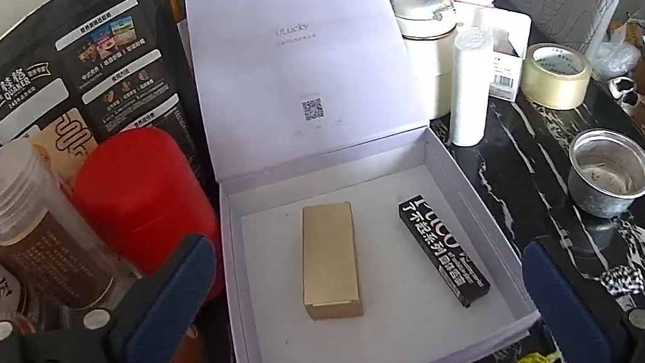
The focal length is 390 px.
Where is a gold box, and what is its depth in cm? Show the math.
Position in the image: (330, 275)
Edge pixels: (303, 264), (355, 258)
Size in pixels = √((355 - 303)² + (264 - 258)²) = 52 px
True size ≈ 4.3 cm
Distance = focal length · true size / size in pixels = 390 · 4.3 / 52 = 32.2 cm
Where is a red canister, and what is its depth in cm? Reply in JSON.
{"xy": [138, 193], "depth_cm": 23.6}
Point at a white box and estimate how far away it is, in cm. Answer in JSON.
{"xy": [309, 93], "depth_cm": 38.4}
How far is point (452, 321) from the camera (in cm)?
28.9
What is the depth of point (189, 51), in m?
0.40
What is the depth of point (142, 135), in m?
0.27
